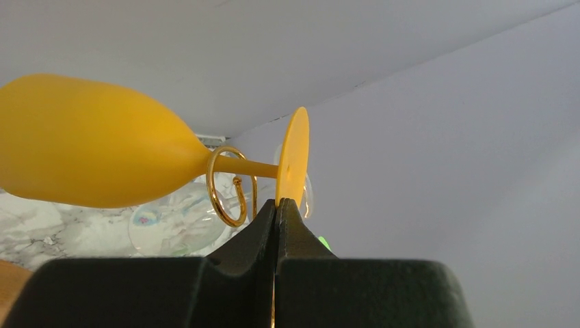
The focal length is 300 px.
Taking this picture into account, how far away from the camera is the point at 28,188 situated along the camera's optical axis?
124 mm

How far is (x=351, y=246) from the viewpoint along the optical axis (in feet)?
2.649

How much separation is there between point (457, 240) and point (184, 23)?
73.4 centimetres

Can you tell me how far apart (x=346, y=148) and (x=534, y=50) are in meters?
0.467

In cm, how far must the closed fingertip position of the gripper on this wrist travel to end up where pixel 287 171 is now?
1.7

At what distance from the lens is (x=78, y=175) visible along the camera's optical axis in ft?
0.405

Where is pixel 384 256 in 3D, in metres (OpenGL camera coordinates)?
(0.242, -0.235, -0.777)

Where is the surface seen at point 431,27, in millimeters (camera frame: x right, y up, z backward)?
(259, 261, -546)

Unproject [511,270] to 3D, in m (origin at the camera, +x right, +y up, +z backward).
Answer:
(0.507, -0.238, -0.676)

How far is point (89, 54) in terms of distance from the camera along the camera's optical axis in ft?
1.099

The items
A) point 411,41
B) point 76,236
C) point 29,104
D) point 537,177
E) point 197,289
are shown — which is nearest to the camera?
point 197,289

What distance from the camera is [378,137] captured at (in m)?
0.772

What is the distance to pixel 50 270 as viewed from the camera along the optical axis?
0.032 m

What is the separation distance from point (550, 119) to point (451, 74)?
229mm

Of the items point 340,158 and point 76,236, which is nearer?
point 76,236

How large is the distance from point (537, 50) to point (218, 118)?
734mm

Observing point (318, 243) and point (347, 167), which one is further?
point (347, 167)

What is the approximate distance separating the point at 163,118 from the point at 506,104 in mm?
771

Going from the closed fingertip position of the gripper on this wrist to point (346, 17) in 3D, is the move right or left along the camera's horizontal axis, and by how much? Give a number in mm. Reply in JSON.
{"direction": "right", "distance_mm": 84}

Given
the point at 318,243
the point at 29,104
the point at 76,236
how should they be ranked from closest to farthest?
1. the point at 318,243
2. the point at 29,104
3. the point at 76,236

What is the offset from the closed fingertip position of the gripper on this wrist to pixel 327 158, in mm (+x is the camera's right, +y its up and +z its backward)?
(103, 45, -673)

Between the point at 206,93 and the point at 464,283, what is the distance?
2.403 feet

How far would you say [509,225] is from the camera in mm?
675

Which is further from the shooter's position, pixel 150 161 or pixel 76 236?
pixel 76 236

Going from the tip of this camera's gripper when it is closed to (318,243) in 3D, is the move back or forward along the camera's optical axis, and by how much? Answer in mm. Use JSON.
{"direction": "back", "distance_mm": 62}

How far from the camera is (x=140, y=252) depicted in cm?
49.2

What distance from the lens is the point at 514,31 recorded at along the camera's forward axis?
657 millimetres
